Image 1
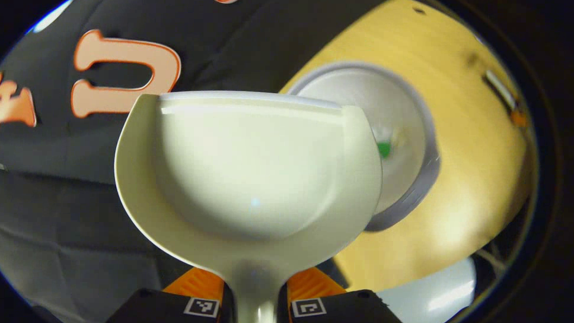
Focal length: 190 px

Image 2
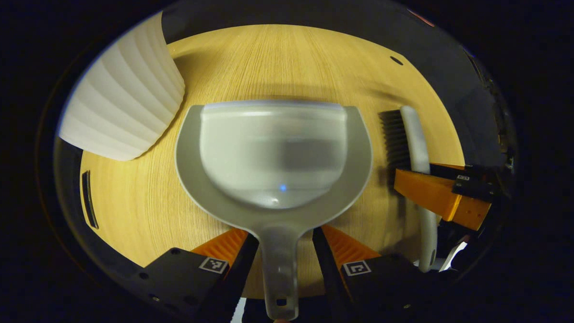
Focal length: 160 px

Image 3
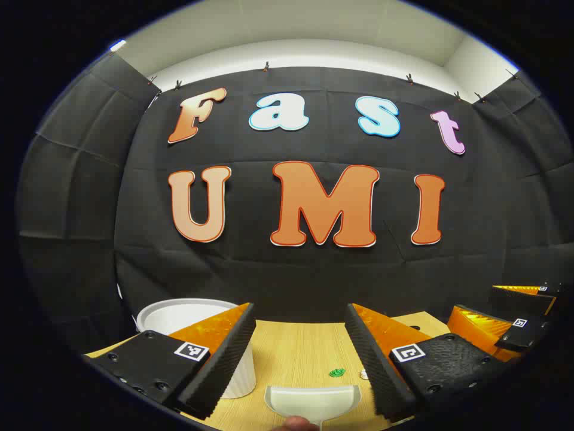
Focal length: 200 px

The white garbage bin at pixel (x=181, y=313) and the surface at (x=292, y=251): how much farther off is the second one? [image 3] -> Approx. 23.4 cm.
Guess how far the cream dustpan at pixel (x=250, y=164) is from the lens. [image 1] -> Approx. 15.0 cm.
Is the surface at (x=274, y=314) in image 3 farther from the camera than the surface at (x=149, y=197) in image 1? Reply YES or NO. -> YES.
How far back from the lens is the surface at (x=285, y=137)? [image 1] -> Approx. 15.7 cm.
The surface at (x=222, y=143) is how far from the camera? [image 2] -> Approx. 15.5 cm.
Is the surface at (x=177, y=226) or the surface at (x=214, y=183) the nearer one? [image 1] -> The surface at (x=177, y=226).
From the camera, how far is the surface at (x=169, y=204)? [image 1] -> Approx. 12.7 cm.
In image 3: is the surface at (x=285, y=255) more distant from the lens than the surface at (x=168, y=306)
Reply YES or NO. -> YES.
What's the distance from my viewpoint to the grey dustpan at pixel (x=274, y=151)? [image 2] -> Approx. 15.9 cm.
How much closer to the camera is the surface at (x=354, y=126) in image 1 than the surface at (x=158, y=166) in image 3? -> 53.3 cm.
